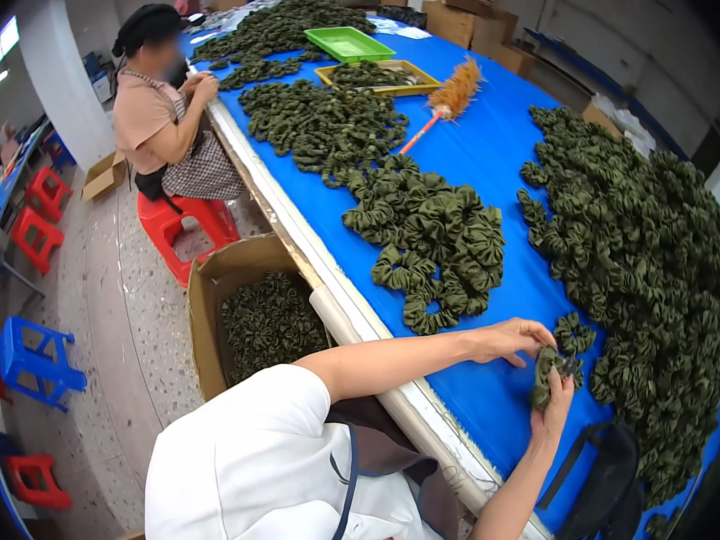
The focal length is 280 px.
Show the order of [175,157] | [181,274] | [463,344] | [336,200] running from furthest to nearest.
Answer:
[181,274], [175,157], [336,200], [463,344]

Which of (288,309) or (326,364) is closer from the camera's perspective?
(326,364)

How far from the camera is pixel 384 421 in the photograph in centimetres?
51.7

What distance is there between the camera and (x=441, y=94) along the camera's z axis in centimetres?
72.3

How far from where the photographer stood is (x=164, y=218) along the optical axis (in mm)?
876

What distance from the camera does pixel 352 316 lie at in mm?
445

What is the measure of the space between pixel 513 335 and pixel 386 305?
210 mm

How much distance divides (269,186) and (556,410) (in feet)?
2.27

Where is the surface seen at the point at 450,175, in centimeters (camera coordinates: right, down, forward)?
(21.9, -22.4, 61.2)

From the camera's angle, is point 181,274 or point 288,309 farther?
point 181,274

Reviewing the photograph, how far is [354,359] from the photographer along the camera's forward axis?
1.150 ft

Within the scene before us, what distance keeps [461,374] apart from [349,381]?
7.32 inches

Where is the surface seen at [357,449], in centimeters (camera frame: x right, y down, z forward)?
(-0.1, 18.9, 24.6)

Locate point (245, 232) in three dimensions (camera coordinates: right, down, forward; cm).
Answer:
(-63.3, -20.7, 142.7)

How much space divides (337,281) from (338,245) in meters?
0.07

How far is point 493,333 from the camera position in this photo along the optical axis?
1.145 ft

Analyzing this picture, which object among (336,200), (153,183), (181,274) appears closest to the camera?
(336,200)

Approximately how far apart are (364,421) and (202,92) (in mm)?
1070

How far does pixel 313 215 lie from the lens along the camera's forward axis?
0.54 m

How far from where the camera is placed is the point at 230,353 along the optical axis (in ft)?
2.93

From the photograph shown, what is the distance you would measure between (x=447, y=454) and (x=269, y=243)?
2.576 ft

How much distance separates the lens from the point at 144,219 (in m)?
0.85

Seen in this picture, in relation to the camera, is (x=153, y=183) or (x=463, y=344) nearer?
(x=463, y=344)
